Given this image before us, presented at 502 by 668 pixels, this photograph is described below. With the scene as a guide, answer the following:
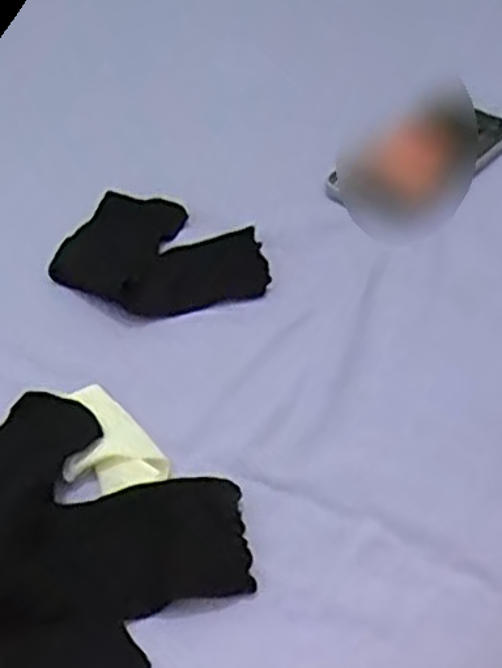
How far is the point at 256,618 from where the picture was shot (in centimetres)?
36.5

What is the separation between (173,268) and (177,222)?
0.059 metres

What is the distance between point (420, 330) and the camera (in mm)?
476

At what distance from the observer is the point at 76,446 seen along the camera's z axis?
432 millimetres

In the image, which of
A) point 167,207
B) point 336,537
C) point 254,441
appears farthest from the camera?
point 167,207

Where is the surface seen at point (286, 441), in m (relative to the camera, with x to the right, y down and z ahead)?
(0.020, 0.059, 0.435)

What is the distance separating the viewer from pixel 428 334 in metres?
0.473

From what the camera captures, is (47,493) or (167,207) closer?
(47,493)

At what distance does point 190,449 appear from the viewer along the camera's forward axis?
436 millimetres

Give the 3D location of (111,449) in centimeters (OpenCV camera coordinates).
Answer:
(-7.4, 6.1, 42.6)

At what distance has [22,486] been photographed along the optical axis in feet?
1.366

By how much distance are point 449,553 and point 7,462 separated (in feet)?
0.778

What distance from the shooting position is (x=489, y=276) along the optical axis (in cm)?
50.1

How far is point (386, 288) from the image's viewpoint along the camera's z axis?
49.9cm

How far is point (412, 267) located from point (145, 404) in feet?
0.621

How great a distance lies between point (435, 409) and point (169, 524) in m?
0.161

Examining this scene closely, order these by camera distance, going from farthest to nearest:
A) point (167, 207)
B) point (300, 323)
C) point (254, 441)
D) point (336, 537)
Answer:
point (167, 207) → point (300, 323) → point (254, 441) → point (336, 537)

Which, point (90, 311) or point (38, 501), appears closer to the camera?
point (38, 501)

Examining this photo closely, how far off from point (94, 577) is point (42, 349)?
6.60 inches

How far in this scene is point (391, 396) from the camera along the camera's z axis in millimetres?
447

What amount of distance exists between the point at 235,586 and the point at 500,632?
0.128 meters

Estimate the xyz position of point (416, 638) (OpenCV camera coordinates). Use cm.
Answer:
(7.7, 14.1, 35.6)

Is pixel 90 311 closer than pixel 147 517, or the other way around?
pixel 147 517
